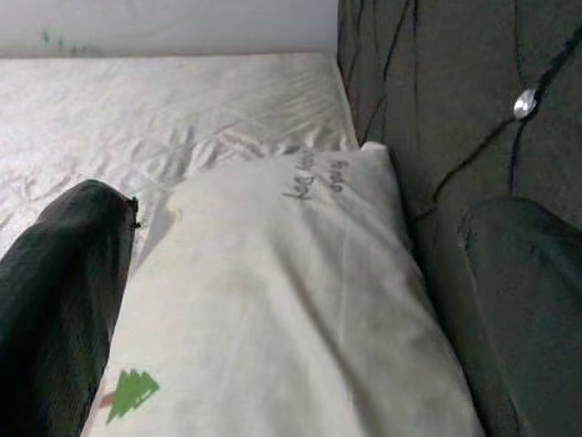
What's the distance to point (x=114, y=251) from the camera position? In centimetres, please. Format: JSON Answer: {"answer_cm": 8.7}
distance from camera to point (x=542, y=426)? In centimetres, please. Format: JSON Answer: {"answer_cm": 8.2}
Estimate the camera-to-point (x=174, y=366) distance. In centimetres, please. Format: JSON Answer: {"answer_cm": 36.3}
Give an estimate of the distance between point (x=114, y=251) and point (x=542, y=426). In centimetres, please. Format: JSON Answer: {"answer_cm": 7.4}
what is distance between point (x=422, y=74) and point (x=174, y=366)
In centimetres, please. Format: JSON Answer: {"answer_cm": 35.4}
